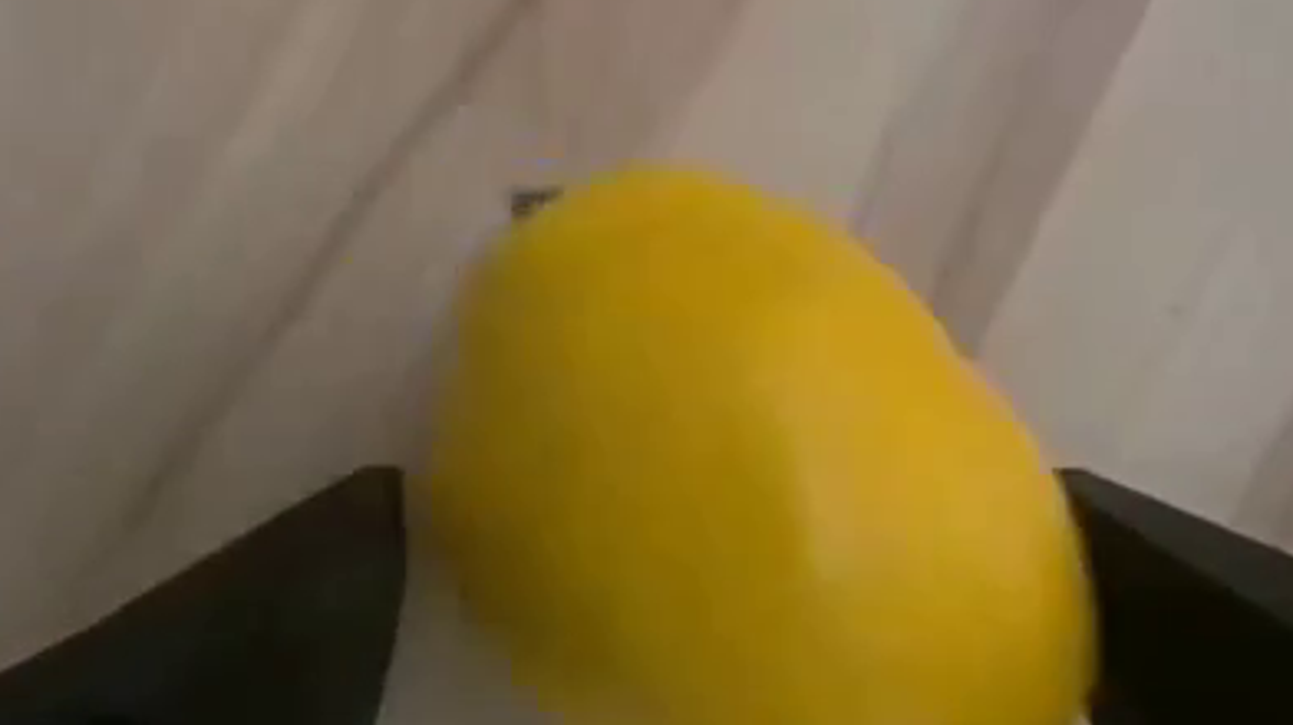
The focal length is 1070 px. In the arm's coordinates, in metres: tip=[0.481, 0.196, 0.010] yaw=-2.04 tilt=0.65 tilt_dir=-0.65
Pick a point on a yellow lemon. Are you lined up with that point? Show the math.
Yellow lemon: at (753, 528)
Where the gripper would land, going straight down: (725, 518)
Gap right in the image ≈ -0.006 m (measured parallel to the ground, though from here the point appears right of the landing spot)
Gap up in the image ≈ -0.004 m
Image right, in the arm's axes = (cos(yaw), sin(yaw)) = (cos(-2.04), sin(-2.04)) = (-0.452, -0.892)
Image up, in the arm's axes = (-sin(yaw), cos(yaw)) = (0.892, -0.452)
Move = gap right × image right + gap up × image up = -0.006 × (-0.452, -0.892) + (-0.004) × (0.892, -0.452) = (-0.001, 0.007) m
New position = tip + move = (0.481, 0.196) + (-0.001, 0.007) = (0.480, 0.203) m
Length of the move = √((-0.001)² + 0.007²) = 0.007 m
Lined up (within 0.02 m)? 0.007 < 0.02, so yes
